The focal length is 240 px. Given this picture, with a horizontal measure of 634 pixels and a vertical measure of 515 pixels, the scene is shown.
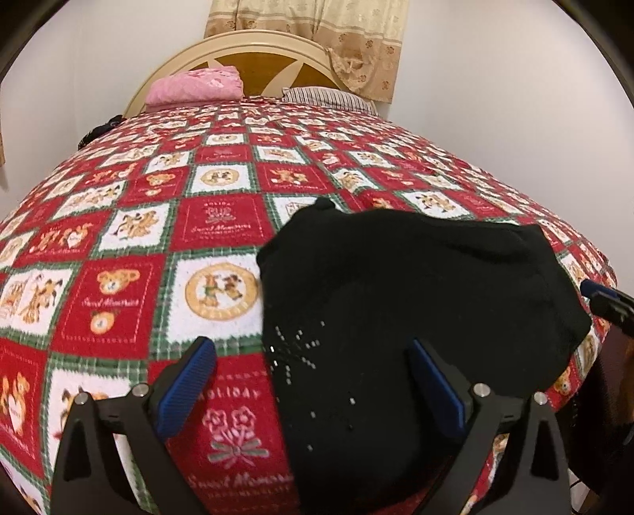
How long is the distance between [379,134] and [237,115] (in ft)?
1.589

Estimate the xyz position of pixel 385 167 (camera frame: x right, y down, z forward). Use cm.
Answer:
(13.5, -18.5, 39.2)

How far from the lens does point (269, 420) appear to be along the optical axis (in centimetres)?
9.9

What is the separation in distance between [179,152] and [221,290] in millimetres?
335

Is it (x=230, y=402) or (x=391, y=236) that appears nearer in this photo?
(x=230, y=402)

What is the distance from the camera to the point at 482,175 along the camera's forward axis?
0.612m

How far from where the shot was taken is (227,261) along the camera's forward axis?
0.174 m

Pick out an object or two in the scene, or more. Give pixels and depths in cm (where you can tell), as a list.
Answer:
- black pants (412, 294): 12.5 cm
- striped pillow (329, 97): 119.7 cm
- cream headboard (253, 51)
- pink folded cloth (193, 84): 89.8 cm

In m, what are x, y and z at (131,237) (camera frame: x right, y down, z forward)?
(-0.169, -0.031, 0.181)

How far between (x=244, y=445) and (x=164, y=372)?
50 millimetres

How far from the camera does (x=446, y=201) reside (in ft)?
0.945

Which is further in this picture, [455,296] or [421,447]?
[455,296]

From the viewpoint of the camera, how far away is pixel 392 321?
11.8 centimetres

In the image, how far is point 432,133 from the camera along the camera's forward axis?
1686 millimetres

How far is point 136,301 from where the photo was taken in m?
0.133

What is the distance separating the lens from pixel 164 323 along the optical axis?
0.126 meters

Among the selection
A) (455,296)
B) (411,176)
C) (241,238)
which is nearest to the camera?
(455,296)

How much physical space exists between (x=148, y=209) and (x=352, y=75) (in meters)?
1.820
